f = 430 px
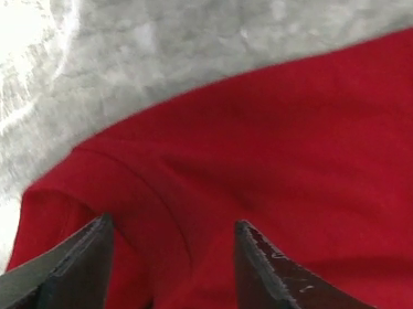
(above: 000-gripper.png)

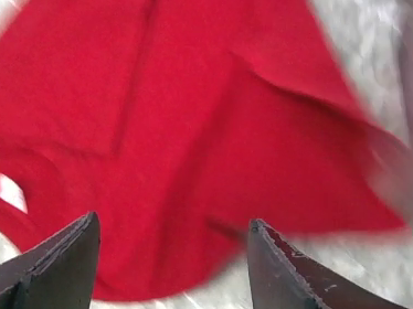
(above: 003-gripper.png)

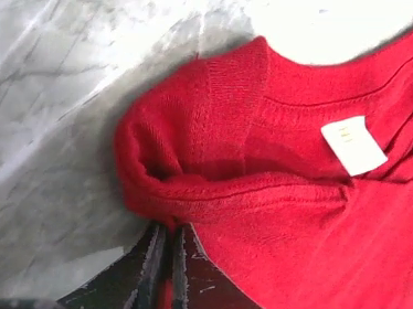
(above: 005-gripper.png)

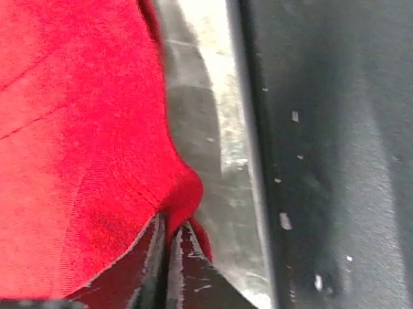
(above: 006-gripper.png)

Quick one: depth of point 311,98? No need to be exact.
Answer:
Measured from the camera, point 311,98 is 13cm away.
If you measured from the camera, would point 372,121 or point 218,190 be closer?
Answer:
Depth-wise, of point 372,121 and point 218,190, the nearer is point 372,121.
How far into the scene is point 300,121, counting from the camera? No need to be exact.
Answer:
In camera coordinates, point 300,121 has a depth of 13cm.
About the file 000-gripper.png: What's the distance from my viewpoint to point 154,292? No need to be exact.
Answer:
Relative to the camera, point 154,292 sits at a depth of 18cm.
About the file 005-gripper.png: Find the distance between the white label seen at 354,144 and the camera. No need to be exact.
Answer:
The white label seen at 354,144 has a depth from the camera of 21cm.
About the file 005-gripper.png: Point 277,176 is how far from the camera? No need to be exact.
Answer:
Point 277,176 appears at a camera distance of 17cm.
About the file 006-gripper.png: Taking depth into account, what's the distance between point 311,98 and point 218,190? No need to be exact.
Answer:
As the crow flies, point 311,98 to point 218,190 is 4cm.
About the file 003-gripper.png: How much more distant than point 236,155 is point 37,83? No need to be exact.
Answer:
The distance from the camera to point 37,83 exceeds that to point 236,155 by 7cm.
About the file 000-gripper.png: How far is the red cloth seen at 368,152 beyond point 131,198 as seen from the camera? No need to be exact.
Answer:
Behind point 131,198, at a greater camera distance, sits the red cloth seen at 368,152, by 3cm.
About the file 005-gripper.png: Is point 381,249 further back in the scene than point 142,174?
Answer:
yes
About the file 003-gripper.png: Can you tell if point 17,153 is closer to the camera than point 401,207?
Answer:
no
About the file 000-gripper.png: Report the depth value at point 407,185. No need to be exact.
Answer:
From where the picture was taken, point 407,185 is about 20cm away.
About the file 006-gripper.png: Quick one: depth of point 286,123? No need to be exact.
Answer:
Point 286,123 is at a depth of 13cm.
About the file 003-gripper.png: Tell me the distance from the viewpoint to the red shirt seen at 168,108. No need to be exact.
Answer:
The red shirt seen at 168,108 sits 37cm from the camera.
